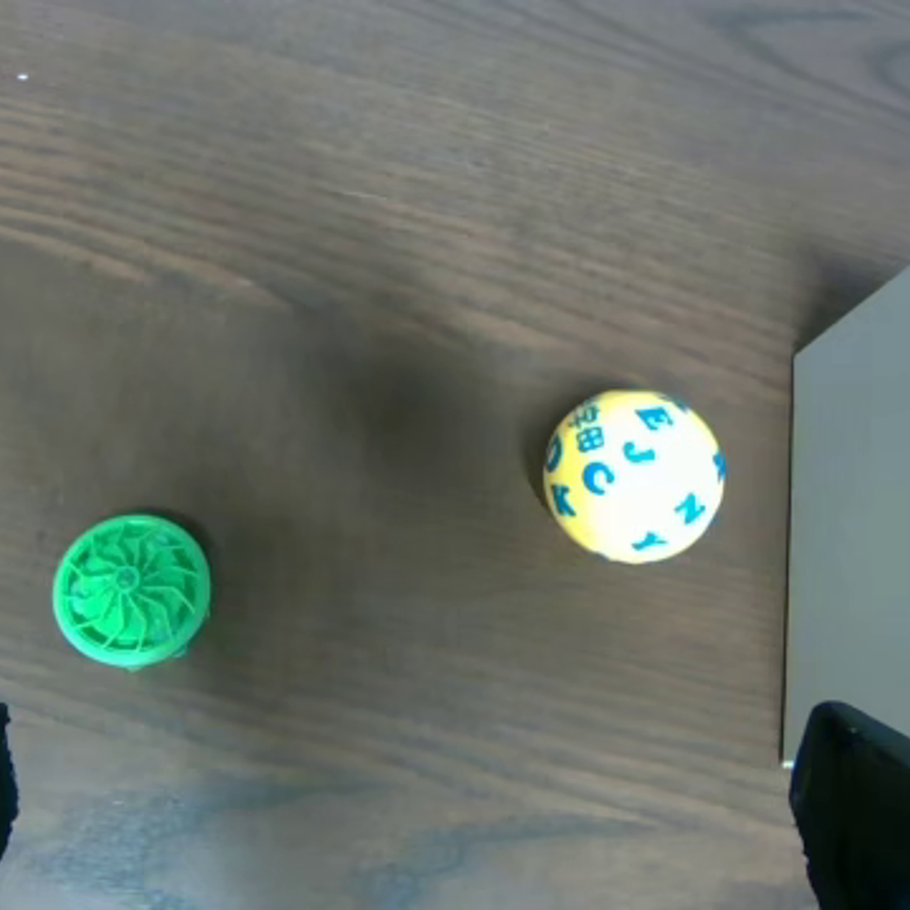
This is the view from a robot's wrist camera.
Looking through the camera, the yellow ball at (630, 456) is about 28.4 cm away.
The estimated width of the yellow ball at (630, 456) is 6.3 cm.
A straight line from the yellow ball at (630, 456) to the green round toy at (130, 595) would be 17.7 cm long.
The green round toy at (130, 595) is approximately 5.1 cm in width.
